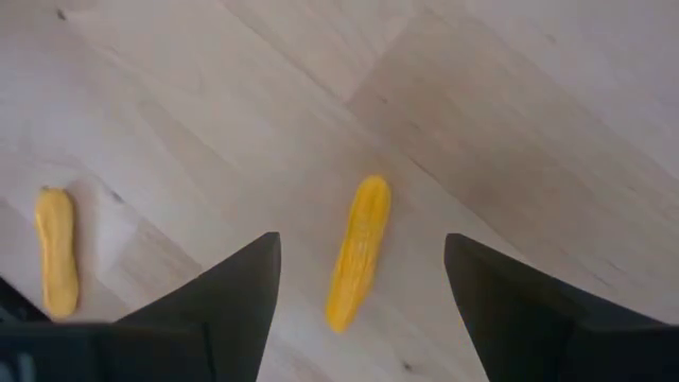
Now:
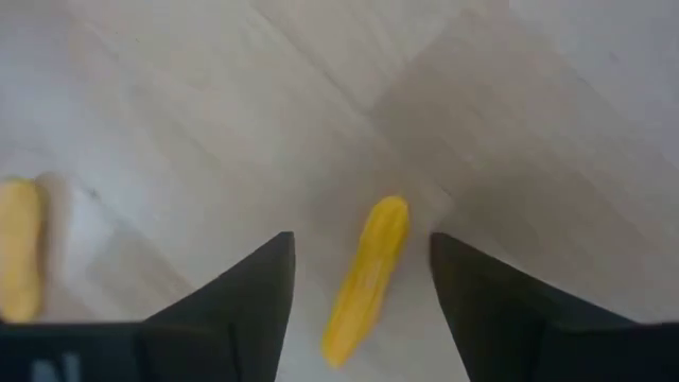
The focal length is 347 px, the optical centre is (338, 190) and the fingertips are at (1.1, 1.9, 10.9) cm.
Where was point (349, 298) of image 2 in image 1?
[344, 267]
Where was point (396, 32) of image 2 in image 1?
[365, 32]
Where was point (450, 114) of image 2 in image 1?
[420, 101]
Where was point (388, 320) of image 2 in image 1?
[382, 285]
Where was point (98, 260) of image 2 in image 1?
[125, 256]
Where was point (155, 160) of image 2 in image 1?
[167, 162]
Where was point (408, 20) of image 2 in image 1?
[375, 21]
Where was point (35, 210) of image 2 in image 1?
[67, 215]
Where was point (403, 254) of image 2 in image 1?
[389, 225]
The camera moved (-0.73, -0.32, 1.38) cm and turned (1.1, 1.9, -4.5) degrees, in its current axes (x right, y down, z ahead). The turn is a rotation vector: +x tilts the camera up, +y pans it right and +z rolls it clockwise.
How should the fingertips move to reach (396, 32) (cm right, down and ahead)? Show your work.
Same point in image 1: (365, 32)
Lens distortion: small
With the camera's turn undone = (365, 32) rotated by (-1.1, -1.9, 4.5) degrees = (365, 42)
Disparity in x = 365 − 396 = -31 px
Pixels from centre = 365 − 338 = 27 px
Depth = (focal length × move right − pixels from centre × move ahead) / disparity = (347 × (-0.73) − 27 × 1.38) / (-31) = (-253.31 − 37.26) / (-31) = -290.57 / (-31) = 9.4 cm
Right of the camera = (x − centre x) × depth / focal length = (396 − 338) × 9.4 / 347 = 1.6 cm
Down from the camera = (y − centre y) × depth / focal length = (32 − 190) × 9.4 / 347 = -4.3 cm
Offset = (right, down, depth) − fingertips = (1.6, -4.3, 9.4) − (1.1, 1.9, 10.9) = (0.5, -6.2, -1.5) cm
Between the fingers? no
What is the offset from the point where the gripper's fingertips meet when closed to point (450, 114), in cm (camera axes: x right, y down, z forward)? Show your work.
Same point in image 1: (420, 101)
Lens distortion: small
With the camera's turn undone = (420, 101) rotated by (-1.1, -1.9, 4.5) degrees = (414, 115)
Disparity in x = 414 − 450 = -36 px
Pixels from centre = 414 − 338 = 76 px
Depth = (focal length × move right − pixels from centre × move ahead) / disparity = (347 × (-0.73) − 76 × 1.38) / (-36) = (-253.31 − 104.88) / (-36) = -358.19 / (-36) = 9.9 cm
Right of the camera = (x − centre x) × depth / focal length = (450 − 338) × 9.9 / 347 = 3.2 cm
Down from the camera = (y − centre y) × depth / focal length = (114 − 190) × 9.9 / 347 = -2.2 cm
Offset = (right, down, depth) − fingertips = (3.2, -2.2, 9.9) − (1.1, 1.9, 10.9) = (2.1, -4.1, -1.0) cm
Between the fingers? no
